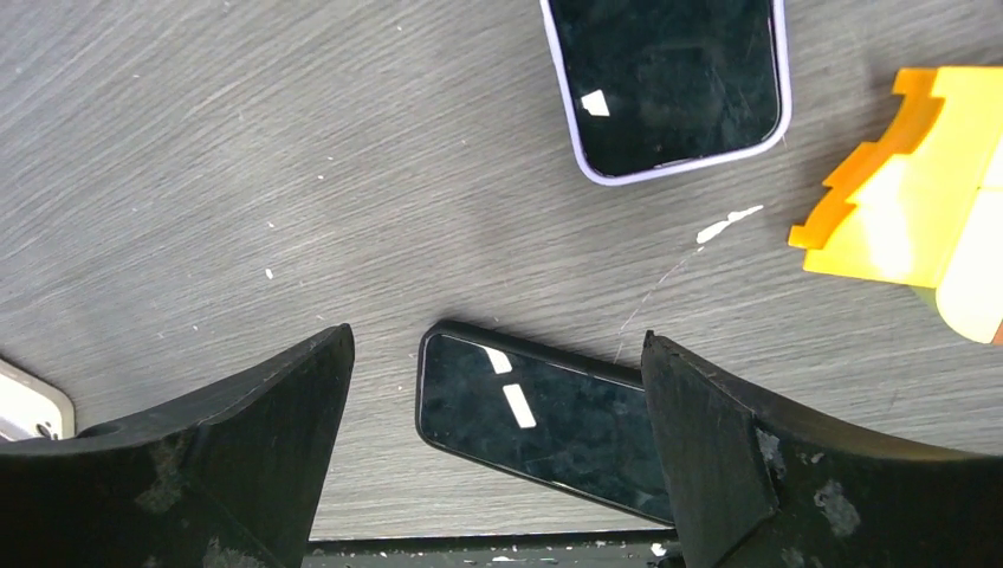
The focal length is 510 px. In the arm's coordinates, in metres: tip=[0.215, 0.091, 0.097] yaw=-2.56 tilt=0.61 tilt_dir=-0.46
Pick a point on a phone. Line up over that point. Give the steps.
Phone: at (531, 408)
Where the gripper would land: (565, 257)
Offset right in the picture ~ -0.011 m
Offset up in the picture ~ -0.075 m
Picture right, in the arm's axes = (cos(yaw), sin(yaw)) = (cos(-2.56), sin(-2.56)) = (-0.836, -0.549)
Picture up, in the arm's axes = (-sin(yaw), cos(yaw)) = (0.549, -0.836)
Move = offset right * picture right + offset up * picture up = -0.011 * (-0.836, -0.549) + (-0.075) * (0.549, -0.836) = (-0.032, 0.069) m
Goal = tip + move = (0.215, 0.091) + (-0.032, 0.069) = (0.183, 0.160) m
Length of the move = sqrt((-0.032)**2 + 0.069**2) = 0.076 m
Lined up already (within 0.02 m)? 0.076 >= 0.02, so no
